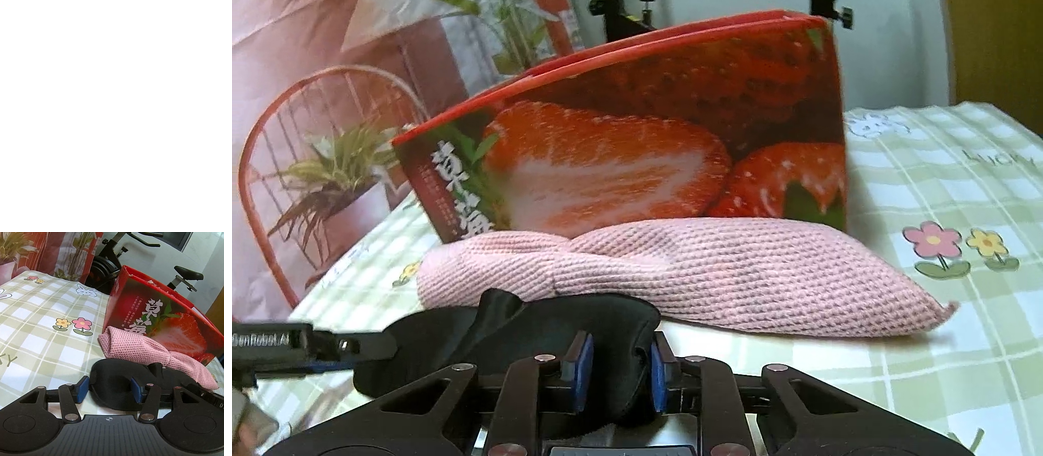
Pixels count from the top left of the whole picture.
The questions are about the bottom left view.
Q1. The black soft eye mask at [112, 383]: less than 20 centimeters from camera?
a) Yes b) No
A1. a)

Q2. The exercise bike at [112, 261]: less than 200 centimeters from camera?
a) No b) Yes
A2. b)

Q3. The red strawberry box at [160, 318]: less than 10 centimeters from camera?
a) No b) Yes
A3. a)

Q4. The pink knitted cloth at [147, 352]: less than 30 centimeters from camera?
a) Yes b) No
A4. a)

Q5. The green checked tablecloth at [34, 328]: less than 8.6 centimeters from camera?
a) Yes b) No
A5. b)

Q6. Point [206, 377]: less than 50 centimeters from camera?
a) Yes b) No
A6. a)

